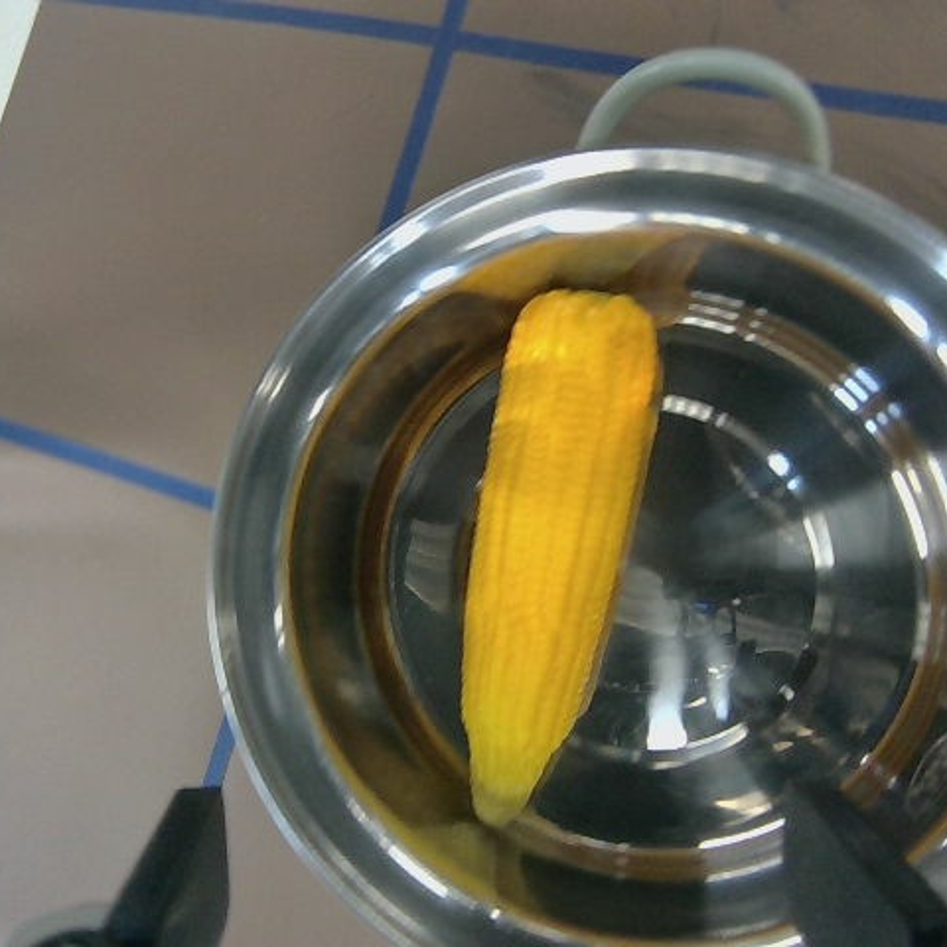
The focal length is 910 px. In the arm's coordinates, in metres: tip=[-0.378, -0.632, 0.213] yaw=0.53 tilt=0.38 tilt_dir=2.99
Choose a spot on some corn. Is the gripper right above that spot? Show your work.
Corn: pixel (575, 413)
Where the gripper would land: (609, 693)
Gap right in the picture ~ 0.001 m
Gap up in the picture ~ 0.092 m
Picture right, in the arm's axes = (cos(yaw), sin(yaw)) = (cos(0.53), sin(0.53)) = (0.863, 0.506)
Picture up, in the arm's axes = (-sin(yaw), cos(yaw)) = (-0.506, 0.863)
Move = gap right * picture right + gap up * picture up = 0.001 * (0.863, 0.506) + 0.092 * (-0.506, 0.863) = (-0.046, 0.080) m
New position = tip + move = (-0.378, -0.632) + (-0.046, 0.080) = (-0.424, -0.552) m
Length of the move = sqrt((-0.046)**2 + 0.080**2) = 0.092 m
Lined up (within 0.02 m)? 0.092 >= 0.02, so no
